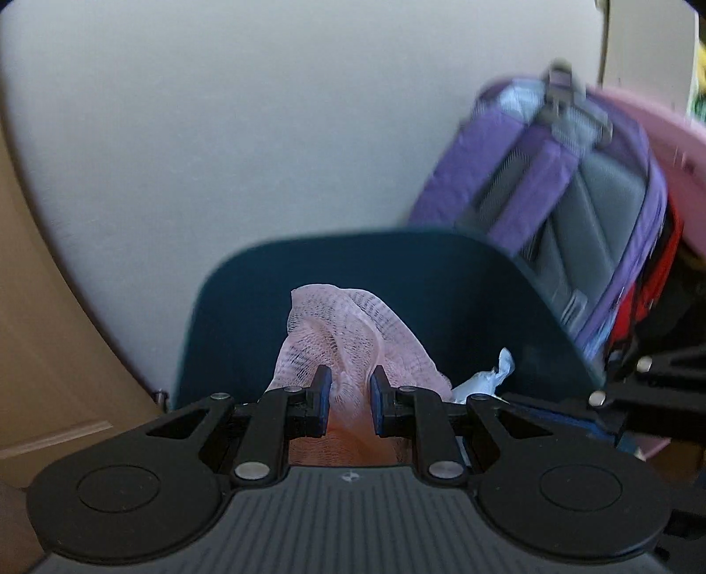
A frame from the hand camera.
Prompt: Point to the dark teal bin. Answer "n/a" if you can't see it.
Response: (441,283)

